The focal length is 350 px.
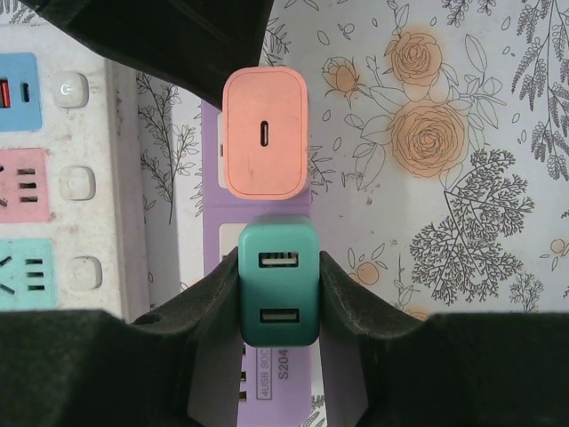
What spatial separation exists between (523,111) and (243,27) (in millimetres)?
154

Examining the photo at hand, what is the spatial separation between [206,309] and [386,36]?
16.5 centimetres

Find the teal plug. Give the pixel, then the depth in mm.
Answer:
(279, 280), 109 mm

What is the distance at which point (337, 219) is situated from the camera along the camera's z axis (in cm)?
18.8

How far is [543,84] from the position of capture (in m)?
0.179

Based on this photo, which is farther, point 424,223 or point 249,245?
point 424,223

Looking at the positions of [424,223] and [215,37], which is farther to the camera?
[424,223]

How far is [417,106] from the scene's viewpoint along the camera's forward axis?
18.2 cm

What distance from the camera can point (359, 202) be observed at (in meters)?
0.187

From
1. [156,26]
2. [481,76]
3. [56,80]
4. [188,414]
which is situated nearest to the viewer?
[188,414]

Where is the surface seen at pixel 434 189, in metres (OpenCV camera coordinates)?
(0.079, -0.012, 0.185)

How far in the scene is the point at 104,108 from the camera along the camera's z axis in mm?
156

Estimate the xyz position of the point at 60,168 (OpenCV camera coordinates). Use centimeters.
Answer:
(-10.4, -2.0, 15.9)

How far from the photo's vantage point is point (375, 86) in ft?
0.596

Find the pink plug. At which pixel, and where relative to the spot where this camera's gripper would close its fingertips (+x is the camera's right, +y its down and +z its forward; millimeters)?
(266,145), offset (-5, -40, -38)

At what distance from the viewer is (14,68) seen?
0.155 meters

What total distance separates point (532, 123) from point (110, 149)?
8.29 inches

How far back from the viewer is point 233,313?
0.089 metres

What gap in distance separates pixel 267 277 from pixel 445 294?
0.411 feet
